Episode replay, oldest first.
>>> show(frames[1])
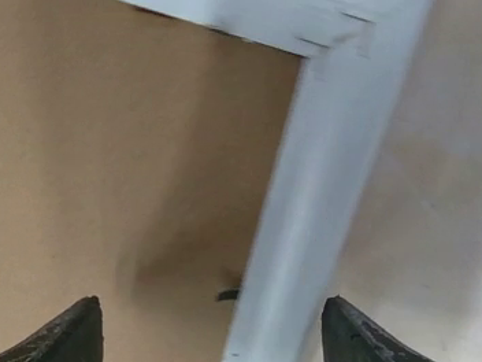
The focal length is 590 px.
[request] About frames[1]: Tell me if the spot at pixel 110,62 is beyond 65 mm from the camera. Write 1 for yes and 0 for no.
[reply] 1
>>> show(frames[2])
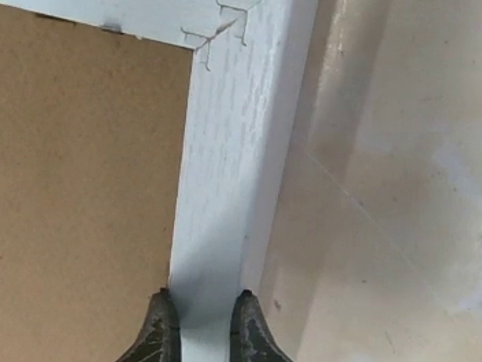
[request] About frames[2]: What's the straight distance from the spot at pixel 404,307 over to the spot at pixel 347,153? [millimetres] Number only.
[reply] 45
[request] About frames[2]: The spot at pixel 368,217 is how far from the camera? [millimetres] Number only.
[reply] 146
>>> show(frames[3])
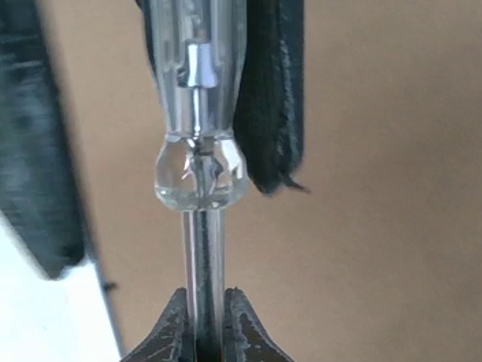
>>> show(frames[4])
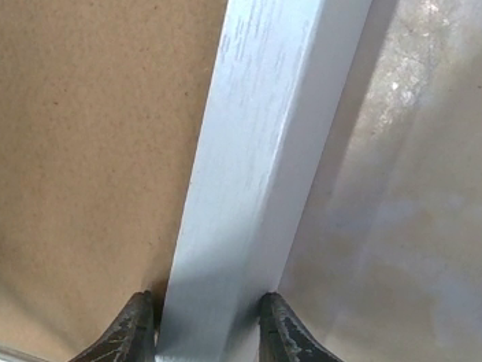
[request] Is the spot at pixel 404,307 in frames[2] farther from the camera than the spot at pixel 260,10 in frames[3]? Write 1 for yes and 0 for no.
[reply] 1
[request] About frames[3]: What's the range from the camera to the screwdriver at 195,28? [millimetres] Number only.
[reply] 88
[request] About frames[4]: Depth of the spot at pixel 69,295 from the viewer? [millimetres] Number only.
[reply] 189
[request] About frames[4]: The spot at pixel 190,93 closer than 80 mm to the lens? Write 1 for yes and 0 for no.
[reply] 0
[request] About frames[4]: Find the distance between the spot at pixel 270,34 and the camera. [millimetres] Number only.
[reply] 110
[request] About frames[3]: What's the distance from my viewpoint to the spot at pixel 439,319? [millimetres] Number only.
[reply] 260
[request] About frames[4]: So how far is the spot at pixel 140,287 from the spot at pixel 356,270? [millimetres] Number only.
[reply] 61
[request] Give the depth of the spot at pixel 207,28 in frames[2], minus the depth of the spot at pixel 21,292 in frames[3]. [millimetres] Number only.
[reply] -226
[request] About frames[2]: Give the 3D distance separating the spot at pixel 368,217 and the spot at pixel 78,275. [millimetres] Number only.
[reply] 82
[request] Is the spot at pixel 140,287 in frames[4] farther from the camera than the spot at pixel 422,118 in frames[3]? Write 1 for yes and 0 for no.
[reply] 0
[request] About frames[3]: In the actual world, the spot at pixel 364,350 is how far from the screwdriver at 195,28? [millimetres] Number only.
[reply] 214
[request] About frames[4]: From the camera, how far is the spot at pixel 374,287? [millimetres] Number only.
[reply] 138
